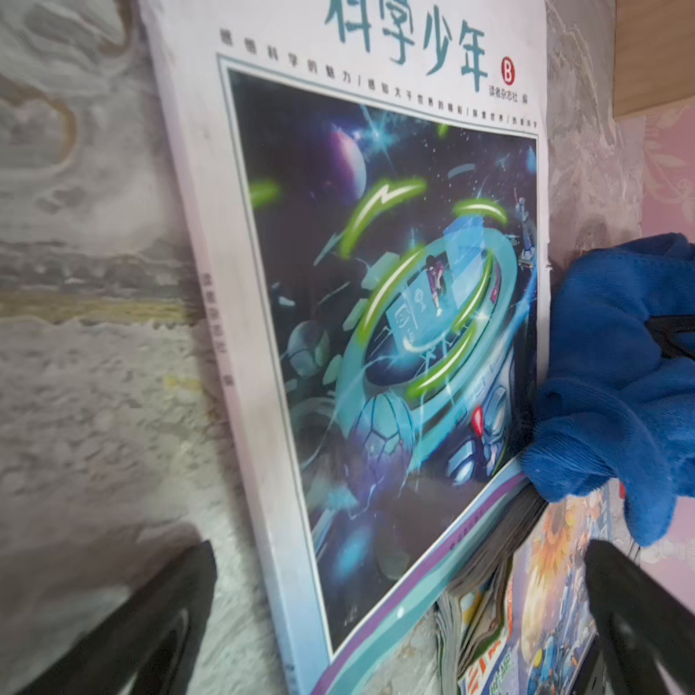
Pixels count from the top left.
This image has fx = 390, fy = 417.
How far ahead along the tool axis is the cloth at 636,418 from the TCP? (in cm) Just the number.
9.3
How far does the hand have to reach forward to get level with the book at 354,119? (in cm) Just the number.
6.6
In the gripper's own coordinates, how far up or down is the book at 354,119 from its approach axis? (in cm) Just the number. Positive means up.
9.1
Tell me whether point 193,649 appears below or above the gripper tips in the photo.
Below
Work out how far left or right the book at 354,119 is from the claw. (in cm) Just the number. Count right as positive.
-1.3
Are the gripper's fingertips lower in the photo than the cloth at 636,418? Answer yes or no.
Yes
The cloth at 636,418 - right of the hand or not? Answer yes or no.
Yes
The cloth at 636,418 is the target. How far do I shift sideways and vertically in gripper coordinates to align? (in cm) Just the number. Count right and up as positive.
(11.7, -3.0)
